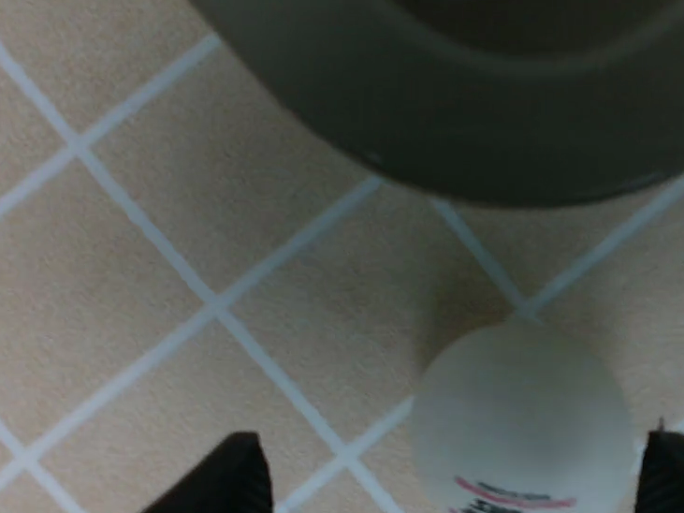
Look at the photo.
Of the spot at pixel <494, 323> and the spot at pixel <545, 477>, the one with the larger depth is the spot at pixel <494, 323>.
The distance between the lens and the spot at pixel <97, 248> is 0.171 meters.
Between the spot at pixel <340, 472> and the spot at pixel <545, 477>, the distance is 0.053 meters.
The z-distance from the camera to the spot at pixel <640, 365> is 0.167 meters.
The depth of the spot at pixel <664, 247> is 0.167 meters.
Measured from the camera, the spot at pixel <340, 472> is 0.170 meters away.
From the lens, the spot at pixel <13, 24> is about 0.171 meters away.
